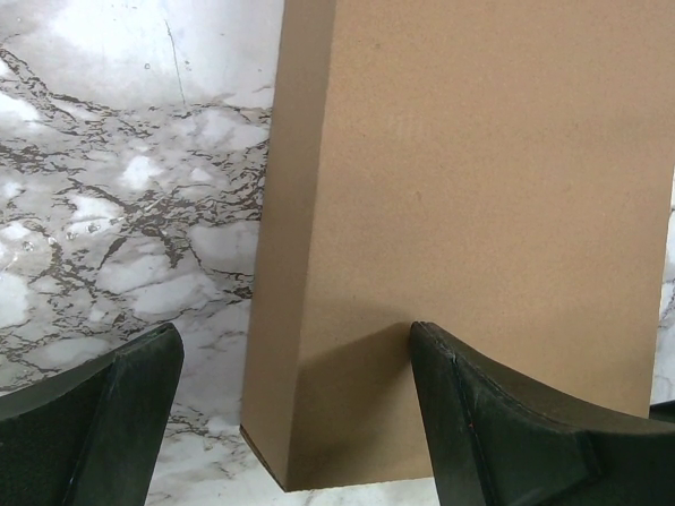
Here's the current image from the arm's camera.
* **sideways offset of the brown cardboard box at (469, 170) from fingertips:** right: 6.2cm
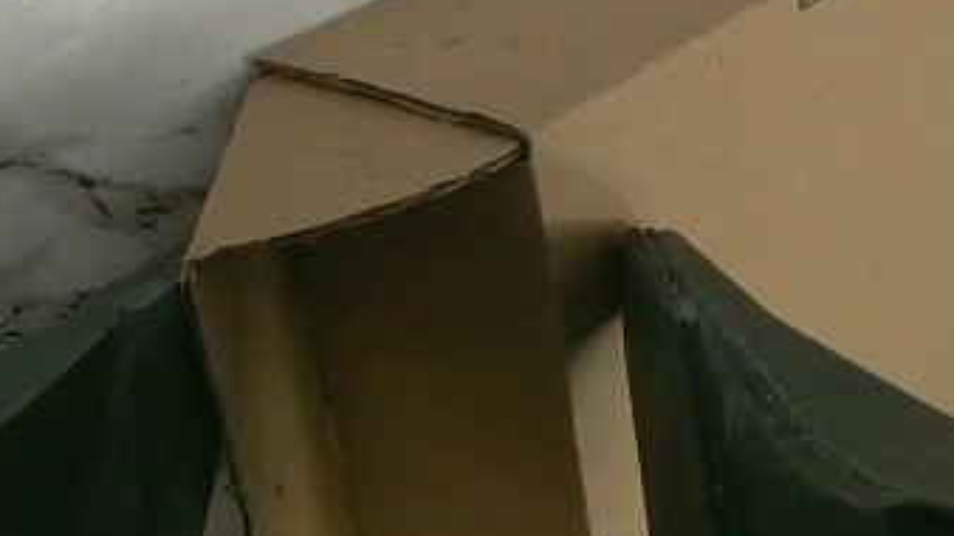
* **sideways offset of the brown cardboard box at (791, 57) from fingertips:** right: 5.5cm
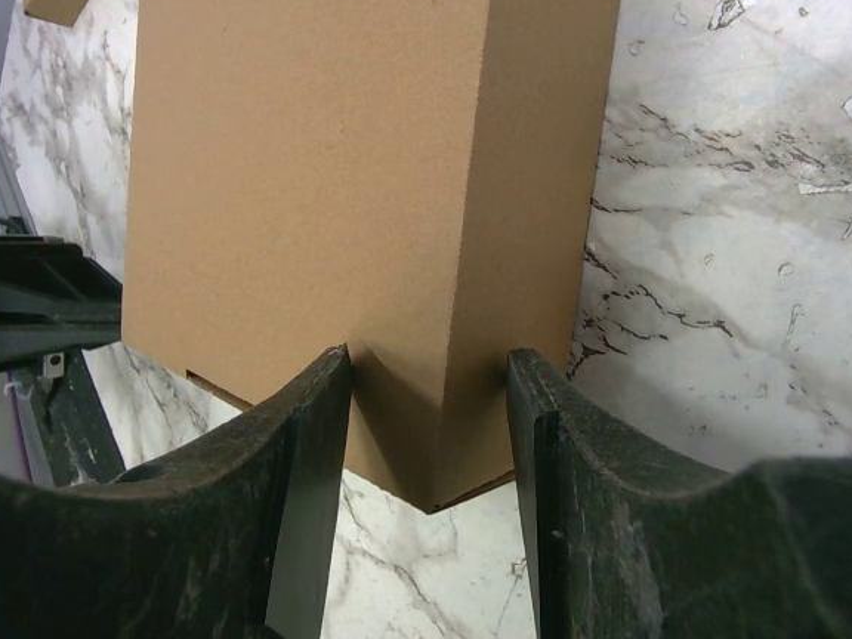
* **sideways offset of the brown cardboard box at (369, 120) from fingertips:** left: 1.5cm
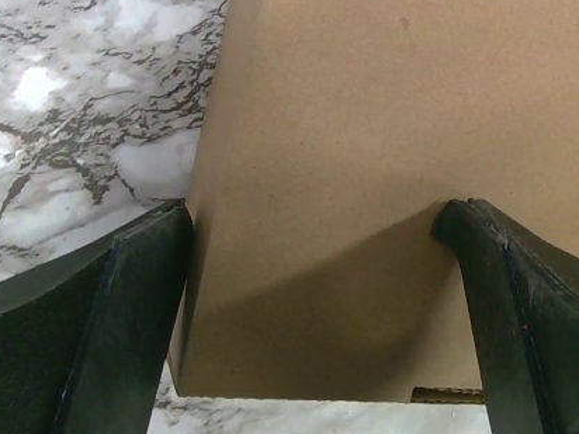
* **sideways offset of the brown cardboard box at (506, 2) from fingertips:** right: 5.1cm
